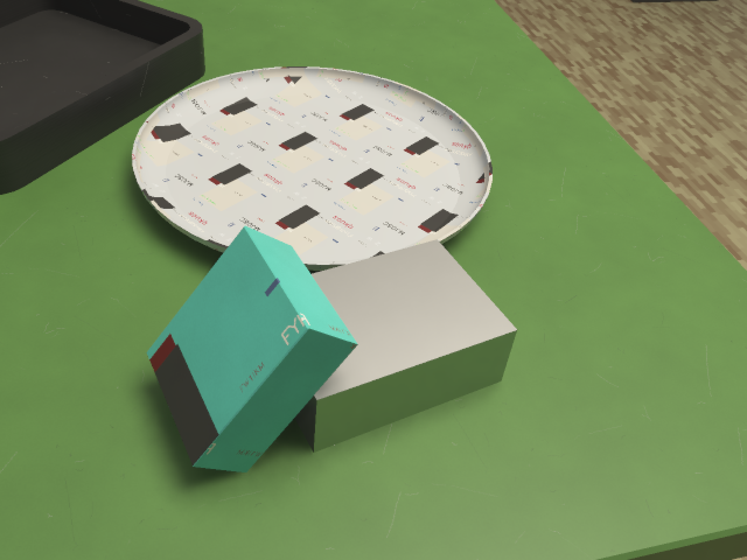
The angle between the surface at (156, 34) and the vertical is 0°.
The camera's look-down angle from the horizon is 42°.
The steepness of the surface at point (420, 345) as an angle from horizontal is 0°.
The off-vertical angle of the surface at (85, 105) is 0°.
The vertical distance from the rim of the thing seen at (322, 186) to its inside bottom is 0.013 m.
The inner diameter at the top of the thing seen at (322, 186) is 0.218 m.
